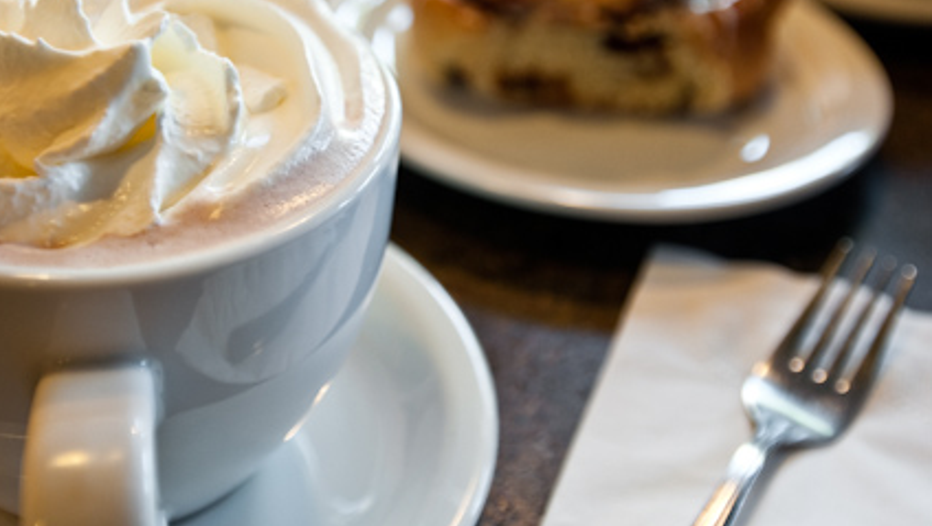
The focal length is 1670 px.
### distance camera the white plate seen at <629, 148>
Answer in a sentence.
As far as I can tell, the white plate seen at <629, 148> is 48.3 cm from the camera.

### Is the distance from the camera to the cinnamon roll greater than the distance to the hot chocolate?
Yes

### What's the camera's distance to point <170, 243>? Tell me briefly.
Along the camera's viewing axis, point <170, 243> is 30.9 cm out.

### how far the white plate seen at <629, 148> from point <836, 64>
Answer in a sentence.
The actual distance between the white plate seen at <629, 148> and point <836, 64> is close to 6.9 cm.

### Which sits further from the lens, point <36, 199> or point <614, 348>? Answer in a sentence.
Given point <614, 348> and point <36, 199>, the farther one from the lens is point <614, 348>.

### Give me the depth of point <836, 64>. Tell me briefly.
Point <836, 64> is at a depth of 49.5 cm.

### Could you tell me how far apart the hot chocolate seen at <89, 111> and the cinnamon roll seen at <594, 1> really are? Answer in a sentence.
The estimated distance from the cinnamon roll seen at <594, 1> to the hot chocolate seen at <89, 111> is 21.5 cm.

